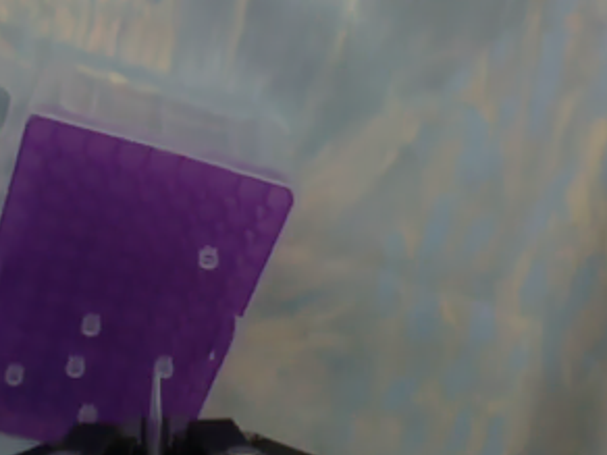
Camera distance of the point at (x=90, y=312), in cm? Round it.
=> 28cm
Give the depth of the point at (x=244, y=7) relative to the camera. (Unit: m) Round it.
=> 0.28m
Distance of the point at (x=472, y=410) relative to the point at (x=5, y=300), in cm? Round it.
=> 20cm
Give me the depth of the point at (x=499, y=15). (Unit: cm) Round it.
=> 30cm
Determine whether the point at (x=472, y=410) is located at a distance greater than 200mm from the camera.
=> Yes
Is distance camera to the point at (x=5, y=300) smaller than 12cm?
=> No
